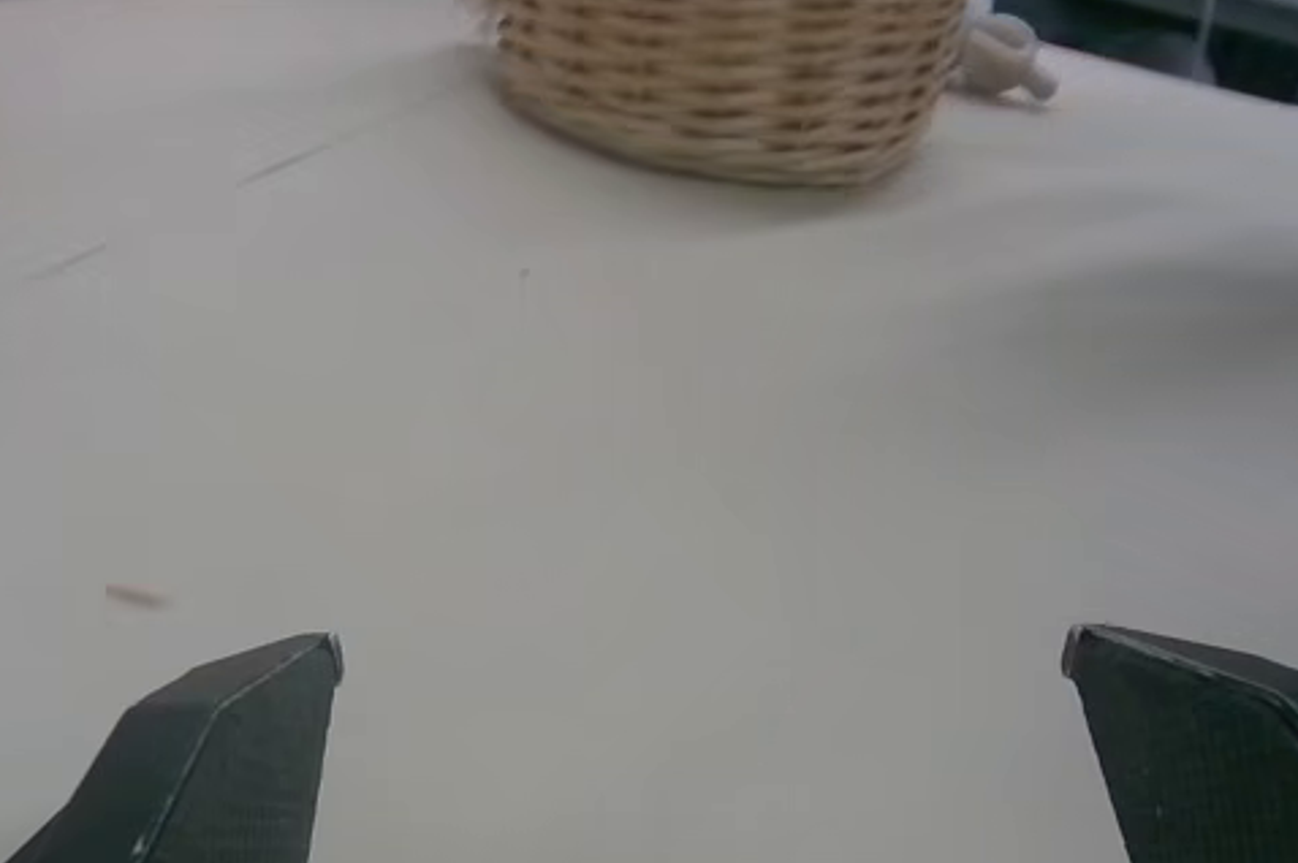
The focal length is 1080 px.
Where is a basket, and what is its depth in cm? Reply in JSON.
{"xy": [742, 55], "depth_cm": 38.2}
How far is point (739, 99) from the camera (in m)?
0.39
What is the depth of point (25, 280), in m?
0.29
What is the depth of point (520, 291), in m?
0.32
